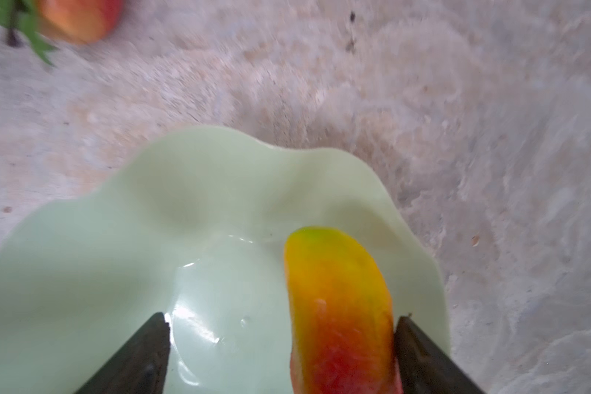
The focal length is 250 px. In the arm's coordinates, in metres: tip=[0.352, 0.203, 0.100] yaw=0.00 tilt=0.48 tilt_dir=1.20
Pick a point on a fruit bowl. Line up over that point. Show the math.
Fruit bowl: at (102, 250)
Spot straight below the gripper: (289, 326)
Offset right in the picture ≈ -0.085 m
Offset up in the picture ≈ 0.020 m
Picture right, in the arm's axes = (cos(yaw), sin(yaw)) = (cos(0.00), sin(0.00)) = (1.000, 0.000)
Picture up, in the arm's axes = (-sin(yaw), cos(yaw)) = (0.000, 1.000)
Move = offset right * picture right + offset up * picture up = -0.085 * (1.000, 0.000) + 0.020 * (0.000, 1.000) = (-0.085, 0.020) m
Target = tip + move = (0.352, 0.203) + (-0.085, 0.020) = (0.267, 0.223) m
Length of the move = sqrt((-0.085)^2 + 0.020^2) = 0.087 m
Already lined up (within 0.02 m)? 0.087 >= 0.02, so no
